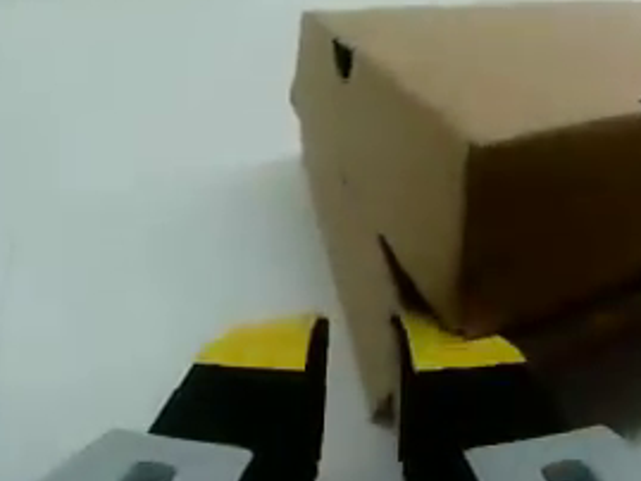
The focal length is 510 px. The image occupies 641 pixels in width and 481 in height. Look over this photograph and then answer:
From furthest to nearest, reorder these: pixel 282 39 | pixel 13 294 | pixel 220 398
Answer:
pixel 282 39, pixel 13 294, pixel 220 398

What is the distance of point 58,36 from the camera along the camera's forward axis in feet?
1.059

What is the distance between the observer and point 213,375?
0.092 meters

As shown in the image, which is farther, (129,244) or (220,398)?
(129,244)

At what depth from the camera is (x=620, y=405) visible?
20.1 centimetres

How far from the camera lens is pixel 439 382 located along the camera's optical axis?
0.085m

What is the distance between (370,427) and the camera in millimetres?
201

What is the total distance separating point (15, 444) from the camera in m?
0.182

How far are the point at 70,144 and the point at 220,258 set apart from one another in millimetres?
121

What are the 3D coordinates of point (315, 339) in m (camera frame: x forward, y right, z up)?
(0.104, -0.001, -0.021)

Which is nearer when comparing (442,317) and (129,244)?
(442,317)

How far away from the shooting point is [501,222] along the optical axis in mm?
84

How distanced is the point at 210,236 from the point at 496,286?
17.7cm

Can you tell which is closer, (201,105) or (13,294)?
(13,294)

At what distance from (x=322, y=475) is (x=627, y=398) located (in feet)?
0.467

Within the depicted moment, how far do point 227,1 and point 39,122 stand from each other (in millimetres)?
174

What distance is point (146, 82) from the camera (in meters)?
0.302

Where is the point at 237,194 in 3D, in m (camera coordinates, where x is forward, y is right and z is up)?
(0.260, -0.043, 0.023)

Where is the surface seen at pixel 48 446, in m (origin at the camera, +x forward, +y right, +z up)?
(0.184, -0.115, -0.098)

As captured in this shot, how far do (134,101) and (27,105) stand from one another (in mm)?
78

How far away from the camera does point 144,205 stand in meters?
0.253

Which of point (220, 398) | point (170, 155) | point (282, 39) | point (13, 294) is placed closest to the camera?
point (220, 398)

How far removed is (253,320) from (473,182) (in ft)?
0.534
